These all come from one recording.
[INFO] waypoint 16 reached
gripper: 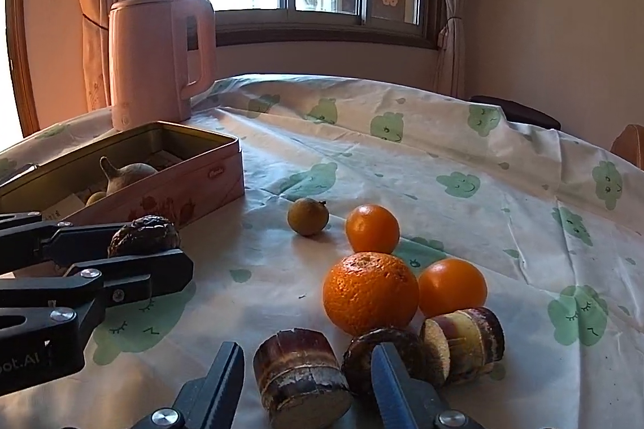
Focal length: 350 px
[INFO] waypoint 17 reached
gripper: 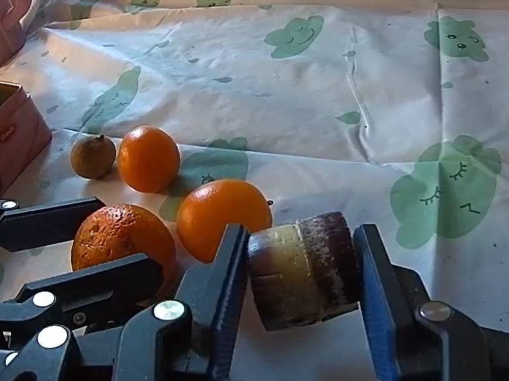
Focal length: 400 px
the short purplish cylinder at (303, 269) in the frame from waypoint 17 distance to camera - 4.0 inches
